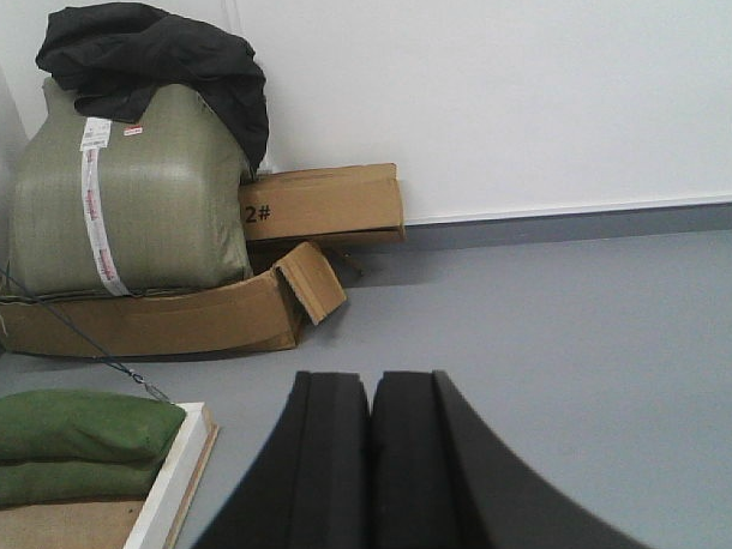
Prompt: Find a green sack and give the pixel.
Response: 125,193

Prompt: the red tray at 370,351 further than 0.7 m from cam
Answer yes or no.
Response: I don't see any red tray in this image.

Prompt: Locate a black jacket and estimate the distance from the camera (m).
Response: 155,50, 1.6 m

